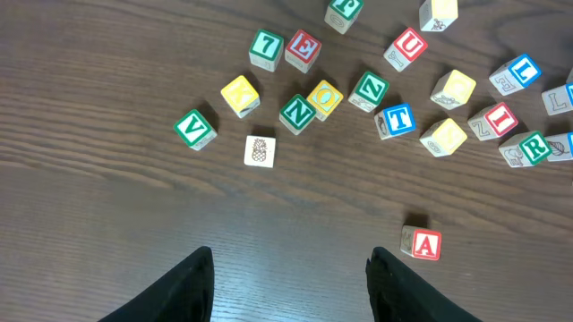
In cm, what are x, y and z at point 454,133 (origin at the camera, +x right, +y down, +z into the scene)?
(18.1, -3.0, 31.5)

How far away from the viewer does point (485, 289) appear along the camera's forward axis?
1.093 ft

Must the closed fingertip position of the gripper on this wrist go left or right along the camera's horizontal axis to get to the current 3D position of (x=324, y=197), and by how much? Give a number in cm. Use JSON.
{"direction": "right", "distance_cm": 4.2}

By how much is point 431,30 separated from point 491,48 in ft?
0.257

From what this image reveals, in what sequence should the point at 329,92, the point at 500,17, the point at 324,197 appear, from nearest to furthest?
the point at 329,92 < the point at 324,197 < the point at 500,17

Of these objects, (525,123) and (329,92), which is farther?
(525,123)

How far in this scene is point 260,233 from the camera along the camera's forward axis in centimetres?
32.7

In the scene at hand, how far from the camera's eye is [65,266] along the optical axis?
0.314m

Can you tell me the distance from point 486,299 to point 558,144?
0.646 feet

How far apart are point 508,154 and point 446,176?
0.252ft

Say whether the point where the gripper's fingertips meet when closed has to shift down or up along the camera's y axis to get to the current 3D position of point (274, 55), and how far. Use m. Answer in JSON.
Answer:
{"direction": "up", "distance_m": 0.148}

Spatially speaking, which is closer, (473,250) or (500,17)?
(473,250)

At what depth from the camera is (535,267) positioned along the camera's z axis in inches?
13.31

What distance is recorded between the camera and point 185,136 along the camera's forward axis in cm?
30.1

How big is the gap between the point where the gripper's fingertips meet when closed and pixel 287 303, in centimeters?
25.9

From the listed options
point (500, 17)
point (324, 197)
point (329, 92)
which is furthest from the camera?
point (500, 17)

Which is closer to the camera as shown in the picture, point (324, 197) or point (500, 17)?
point (324, 197)

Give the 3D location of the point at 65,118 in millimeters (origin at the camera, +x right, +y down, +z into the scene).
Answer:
(-253, -49, 327)

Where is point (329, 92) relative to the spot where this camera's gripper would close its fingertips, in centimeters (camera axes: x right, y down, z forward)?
(4.6, -10.7, 21.7)

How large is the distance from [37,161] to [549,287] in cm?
60.4

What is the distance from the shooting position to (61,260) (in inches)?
12.38

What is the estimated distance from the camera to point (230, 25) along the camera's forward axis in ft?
1.133

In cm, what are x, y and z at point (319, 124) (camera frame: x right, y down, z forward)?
(3.6, -4.3, 34.0)

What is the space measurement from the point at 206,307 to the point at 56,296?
332 millimetres

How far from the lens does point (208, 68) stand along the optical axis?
1.115 ft

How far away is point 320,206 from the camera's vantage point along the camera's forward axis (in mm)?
332

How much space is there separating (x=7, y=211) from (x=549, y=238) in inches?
24.36
